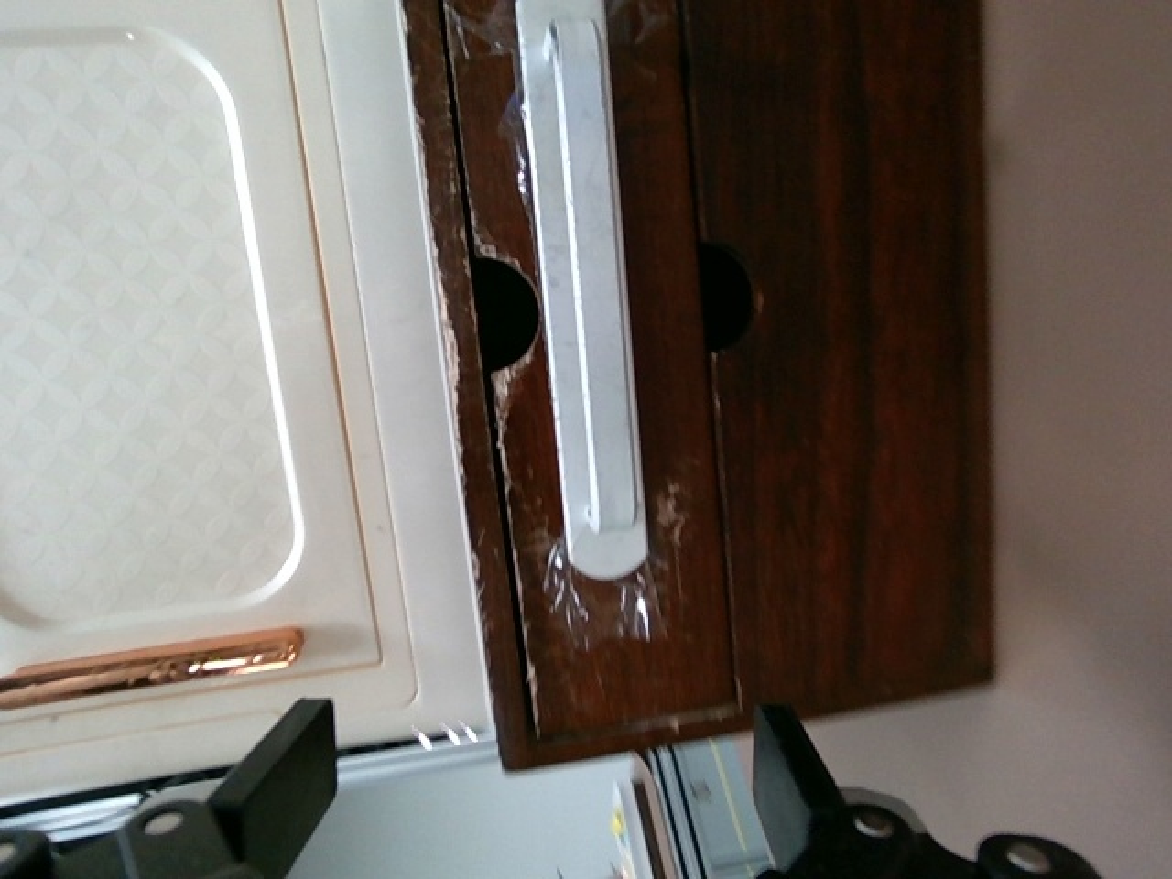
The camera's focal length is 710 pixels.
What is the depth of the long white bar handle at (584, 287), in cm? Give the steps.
Physical size ~ 2.9 cm
Opposite edges: (543, 291), (626, 284)
Size in pixels = sqrt((626 - 543)**2 + (291 - 284)**2) = 83 px
Depth = focal length * physical size / size in pixels = 710 * 2.9 / 83 = 24.8 cm
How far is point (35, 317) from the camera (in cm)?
24.7
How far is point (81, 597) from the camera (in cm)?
26.4
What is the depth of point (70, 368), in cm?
25.1
